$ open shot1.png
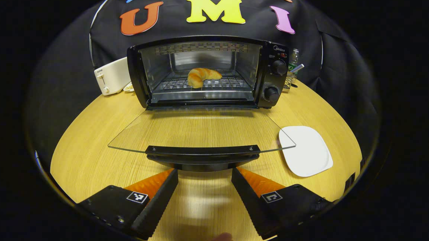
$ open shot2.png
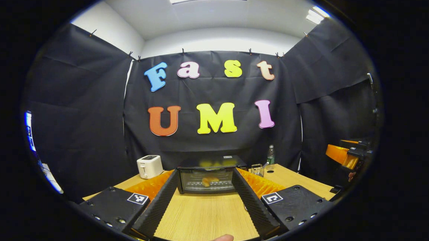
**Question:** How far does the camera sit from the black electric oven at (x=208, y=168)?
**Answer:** 0.460 m

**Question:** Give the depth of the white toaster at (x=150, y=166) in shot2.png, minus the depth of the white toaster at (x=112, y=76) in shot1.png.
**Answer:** 0.287 m

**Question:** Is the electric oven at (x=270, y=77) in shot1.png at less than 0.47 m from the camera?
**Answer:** yes

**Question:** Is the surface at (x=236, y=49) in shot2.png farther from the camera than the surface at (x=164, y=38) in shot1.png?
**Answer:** yes

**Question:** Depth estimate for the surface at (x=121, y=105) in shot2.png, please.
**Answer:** 0.819 m

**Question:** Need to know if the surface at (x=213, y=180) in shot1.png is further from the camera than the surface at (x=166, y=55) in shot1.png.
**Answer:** no

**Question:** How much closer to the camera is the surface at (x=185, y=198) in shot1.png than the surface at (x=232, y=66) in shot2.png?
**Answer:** 0.957 m

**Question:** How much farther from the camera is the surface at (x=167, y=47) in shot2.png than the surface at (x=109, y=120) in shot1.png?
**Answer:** 1.202 m

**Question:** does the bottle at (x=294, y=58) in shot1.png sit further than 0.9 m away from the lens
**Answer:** no

